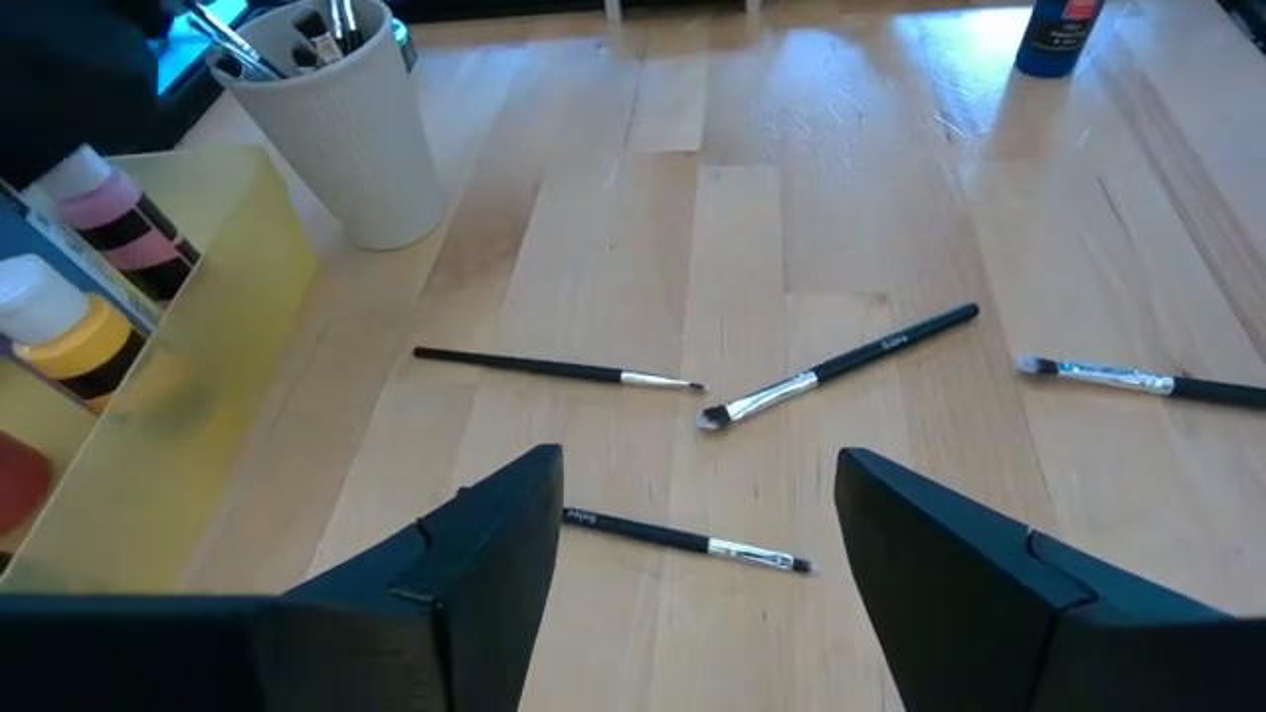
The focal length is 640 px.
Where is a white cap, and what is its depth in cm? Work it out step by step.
Position in the image: (46, 305)
Edge pixels: (45, 262), (45, 343)
Span in the image = 343 - 262 = 81 px
Real span ~ 2.9 cm
Depth = focal length * real span / span in the image = 640 * 2.9 / 81 = 22.9 cm
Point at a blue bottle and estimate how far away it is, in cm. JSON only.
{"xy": [1043, 60], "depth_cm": 37.9}
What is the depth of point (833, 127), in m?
0.380
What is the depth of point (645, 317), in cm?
30.9
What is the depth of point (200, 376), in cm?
26.8
